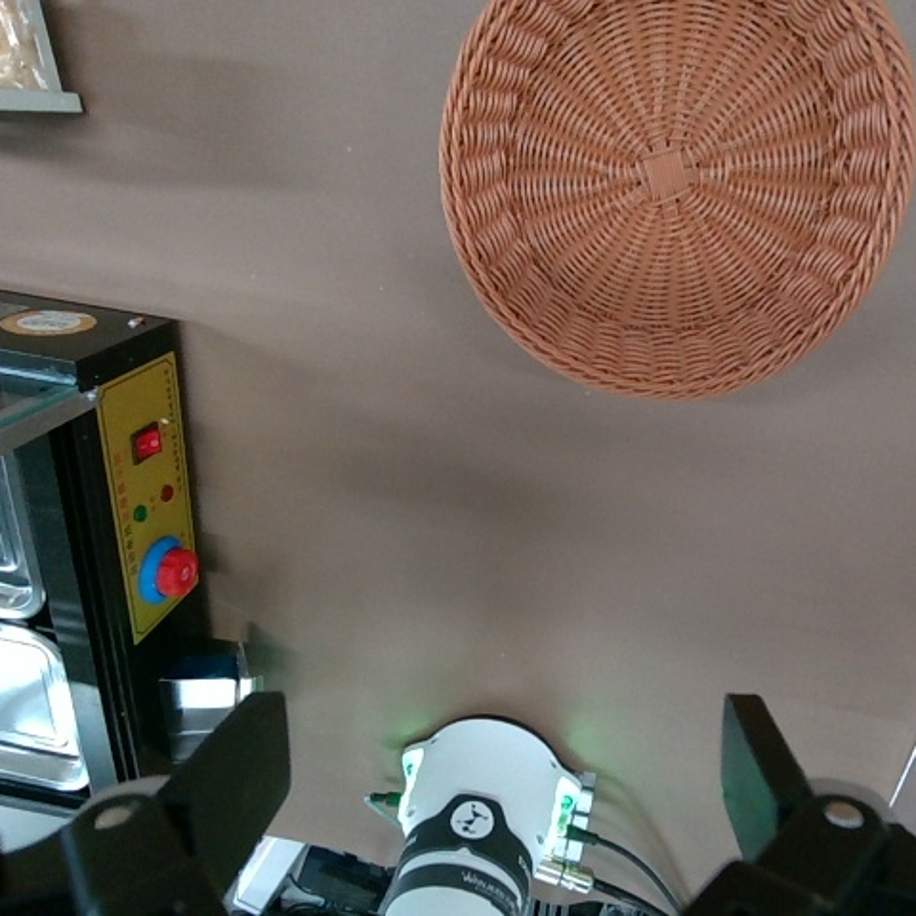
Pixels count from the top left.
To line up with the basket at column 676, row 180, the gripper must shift right.
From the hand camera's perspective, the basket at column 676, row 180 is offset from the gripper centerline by 19.0 centimetres up.
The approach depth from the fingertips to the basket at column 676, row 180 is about 38.0 centimetres.
